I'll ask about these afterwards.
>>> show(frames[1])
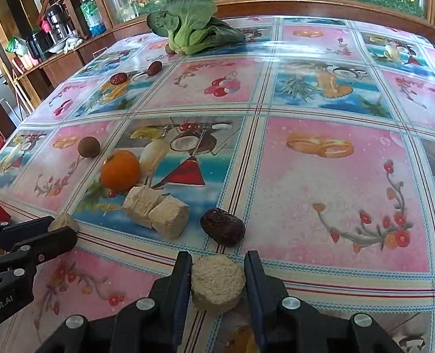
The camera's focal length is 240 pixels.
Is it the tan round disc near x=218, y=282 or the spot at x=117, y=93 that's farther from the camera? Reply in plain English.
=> It would be the spot at x=117, y=93.
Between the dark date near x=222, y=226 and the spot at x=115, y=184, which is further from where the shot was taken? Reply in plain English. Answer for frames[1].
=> The spot at x=115, y=184 sits farther back.
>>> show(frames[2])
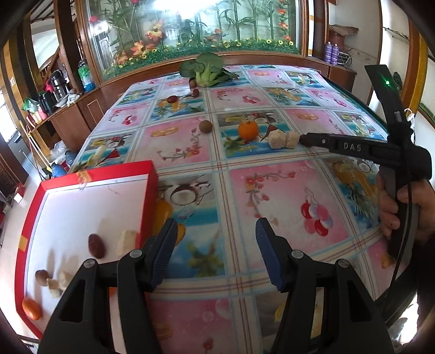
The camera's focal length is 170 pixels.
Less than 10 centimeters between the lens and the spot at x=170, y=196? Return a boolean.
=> False
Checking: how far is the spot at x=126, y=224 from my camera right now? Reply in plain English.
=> It's 16.3 centimeters away.
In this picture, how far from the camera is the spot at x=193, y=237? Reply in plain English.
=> I'd say 16.1 centimeters.
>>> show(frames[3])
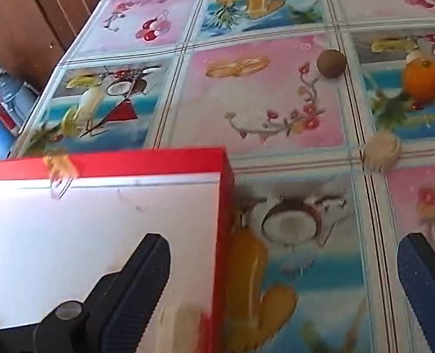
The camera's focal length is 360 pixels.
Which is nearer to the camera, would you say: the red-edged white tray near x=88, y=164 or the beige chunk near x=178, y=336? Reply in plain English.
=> the beige chunk
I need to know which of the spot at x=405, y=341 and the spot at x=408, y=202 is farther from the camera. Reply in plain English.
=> Probably the spot at x=408, y=202.
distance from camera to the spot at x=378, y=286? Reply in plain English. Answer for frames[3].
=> Roughly 16.4 centimeters.
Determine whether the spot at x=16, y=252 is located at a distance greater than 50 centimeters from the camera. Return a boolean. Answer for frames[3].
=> False
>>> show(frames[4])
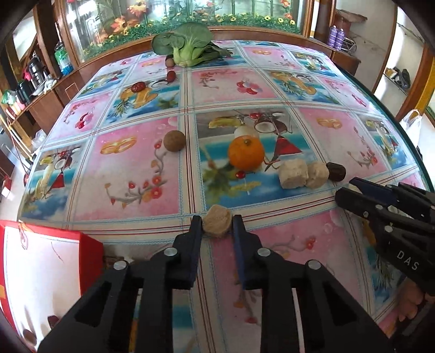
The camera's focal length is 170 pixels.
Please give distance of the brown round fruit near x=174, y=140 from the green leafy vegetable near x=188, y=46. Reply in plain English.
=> Around 24.5 centimeters.
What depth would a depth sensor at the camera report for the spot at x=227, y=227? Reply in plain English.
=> The depth is 11.4 centimeters.
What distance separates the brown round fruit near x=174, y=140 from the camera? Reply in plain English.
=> Its depth is about 15.5 centimeters.
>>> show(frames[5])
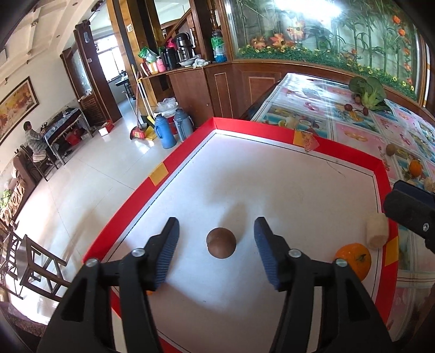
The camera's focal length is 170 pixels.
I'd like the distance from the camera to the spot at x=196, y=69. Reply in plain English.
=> I'd estimate 118.0 centimeters.
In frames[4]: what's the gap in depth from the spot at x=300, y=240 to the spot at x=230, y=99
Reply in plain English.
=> 9.7 centimeters, approximately.
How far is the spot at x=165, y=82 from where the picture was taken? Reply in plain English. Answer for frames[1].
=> That's 30.2 centimeters.
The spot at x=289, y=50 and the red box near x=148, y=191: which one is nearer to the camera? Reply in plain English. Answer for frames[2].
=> The red box near x=148, y=191.
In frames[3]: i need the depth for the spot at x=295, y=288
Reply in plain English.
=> Roughly 17.8 centimeters from the viewpoint.
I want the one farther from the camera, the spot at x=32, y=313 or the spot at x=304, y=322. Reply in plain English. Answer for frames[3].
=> The spot at x=32, y=313, by depth.
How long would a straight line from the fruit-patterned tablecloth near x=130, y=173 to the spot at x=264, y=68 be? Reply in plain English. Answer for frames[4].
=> Close to 32.7 centimeters.
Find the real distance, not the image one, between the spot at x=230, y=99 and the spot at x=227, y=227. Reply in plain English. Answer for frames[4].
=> They're about 17.7 centimeters apart.
